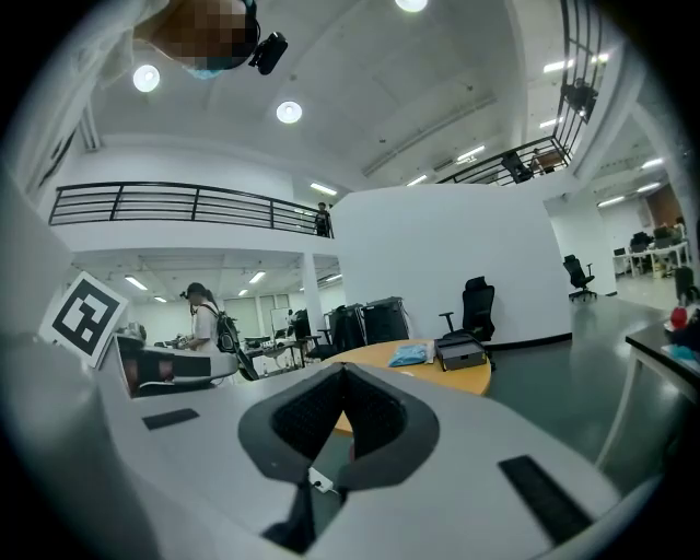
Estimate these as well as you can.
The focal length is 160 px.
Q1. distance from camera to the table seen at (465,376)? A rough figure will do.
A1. 0.5 meters

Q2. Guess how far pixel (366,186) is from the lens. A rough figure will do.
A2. 5.7 meters

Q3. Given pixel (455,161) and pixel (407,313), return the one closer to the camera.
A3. pixel (407,313)

